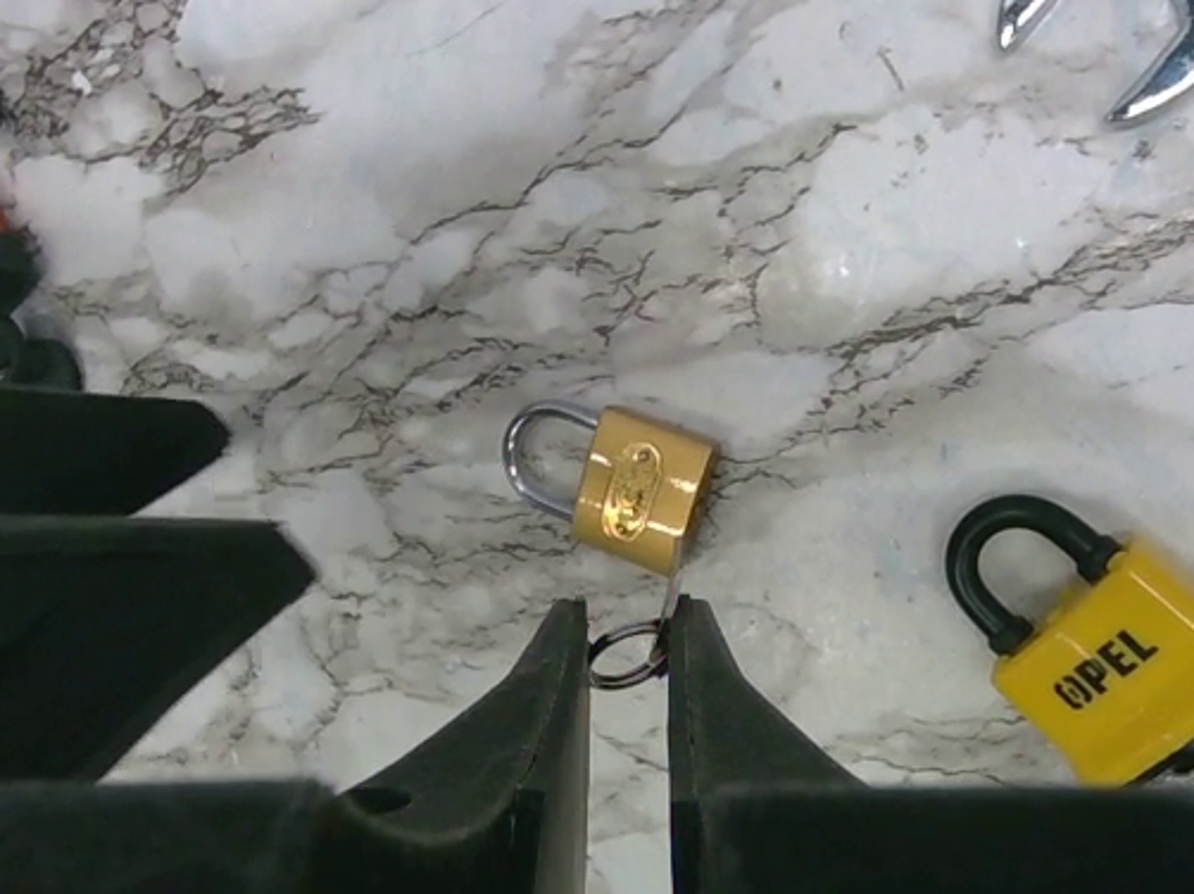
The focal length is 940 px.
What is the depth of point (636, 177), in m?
0.234
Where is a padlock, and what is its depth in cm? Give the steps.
Position in the image: (1138, 674)
Endpoints: (1031, 720), (1154, 548)
Apparent size = √((1154 − 1031)² + (720 − 548)²) = 211 px
Actual size ≈ 4.5 cm
Distance from the camera = focal length × actual size ÷ apparent size = 940 × 4.5 ÷ 211 = 20.0 cm
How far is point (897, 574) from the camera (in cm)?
23.0
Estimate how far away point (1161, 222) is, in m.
0.197
